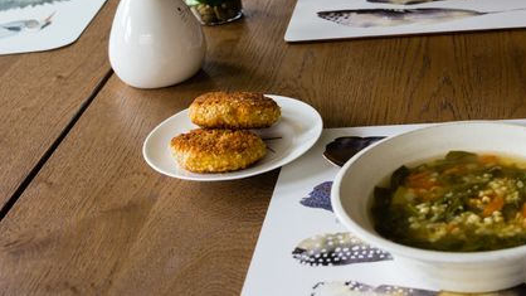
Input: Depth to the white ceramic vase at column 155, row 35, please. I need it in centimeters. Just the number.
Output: 139.6
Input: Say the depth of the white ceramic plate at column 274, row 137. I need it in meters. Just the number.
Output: 1.263
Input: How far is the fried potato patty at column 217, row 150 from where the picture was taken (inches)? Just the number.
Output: 47.4
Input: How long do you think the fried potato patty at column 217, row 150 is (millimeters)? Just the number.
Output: 84
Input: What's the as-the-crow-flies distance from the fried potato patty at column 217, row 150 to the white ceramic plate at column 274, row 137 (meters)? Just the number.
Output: 0.077
